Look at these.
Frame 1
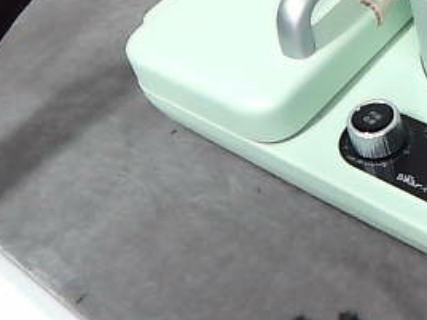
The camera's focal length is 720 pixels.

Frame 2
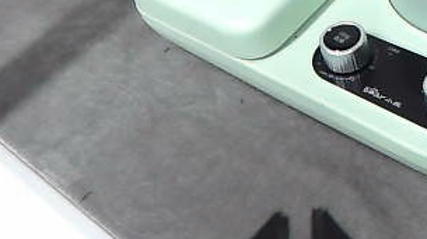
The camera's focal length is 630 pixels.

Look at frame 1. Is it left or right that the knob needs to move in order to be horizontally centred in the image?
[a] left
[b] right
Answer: [a]
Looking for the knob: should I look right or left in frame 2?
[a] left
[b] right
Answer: [b]
